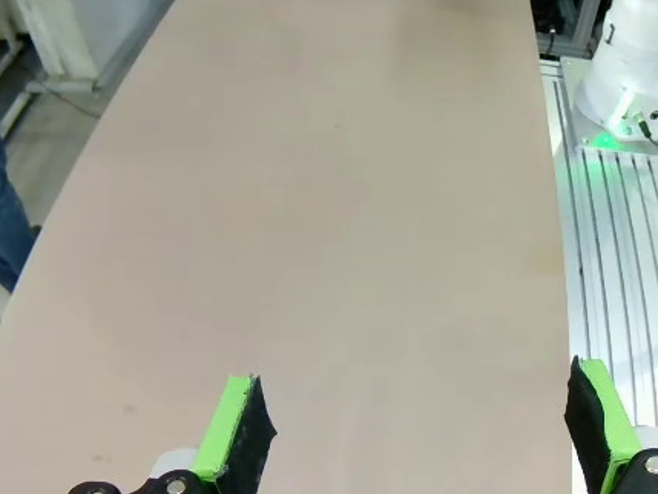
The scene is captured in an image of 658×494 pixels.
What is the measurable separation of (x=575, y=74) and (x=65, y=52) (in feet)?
6.288

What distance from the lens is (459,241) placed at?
0.583m

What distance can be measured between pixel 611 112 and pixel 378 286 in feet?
1.841

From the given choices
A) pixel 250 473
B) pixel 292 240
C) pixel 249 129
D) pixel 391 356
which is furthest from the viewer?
pixel 249 129

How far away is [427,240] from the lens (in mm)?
586

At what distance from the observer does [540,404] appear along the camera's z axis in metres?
0.479

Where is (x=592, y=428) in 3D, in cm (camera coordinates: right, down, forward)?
(5.7, 4.1, 10.9)

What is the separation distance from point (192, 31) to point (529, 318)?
657mm

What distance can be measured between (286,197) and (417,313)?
0.662ft

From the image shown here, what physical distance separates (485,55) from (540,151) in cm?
19.7

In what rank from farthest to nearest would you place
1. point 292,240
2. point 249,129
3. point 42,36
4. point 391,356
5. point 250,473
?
point 42,36 → point 249,129 → point 292,240 → point 391,356 → point 250,473

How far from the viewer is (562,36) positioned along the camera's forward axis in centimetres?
202.1

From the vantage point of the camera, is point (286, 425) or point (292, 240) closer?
point (286, 425)

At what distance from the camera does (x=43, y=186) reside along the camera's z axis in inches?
72.66

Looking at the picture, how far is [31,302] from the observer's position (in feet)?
1.841

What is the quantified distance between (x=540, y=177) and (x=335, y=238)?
0.851 feet

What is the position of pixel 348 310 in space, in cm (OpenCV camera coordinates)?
(1.9, 6.3, 54.5)

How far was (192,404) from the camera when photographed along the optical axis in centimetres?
49.7

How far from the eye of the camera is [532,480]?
1.447 ft

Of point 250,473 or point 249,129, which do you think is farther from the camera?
point 249,129

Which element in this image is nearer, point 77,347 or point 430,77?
point 77,347

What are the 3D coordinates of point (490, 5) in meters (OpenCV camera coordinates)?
(0.267, -0.402, 0.841)

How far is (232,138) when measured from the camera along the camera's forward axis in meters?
0.682
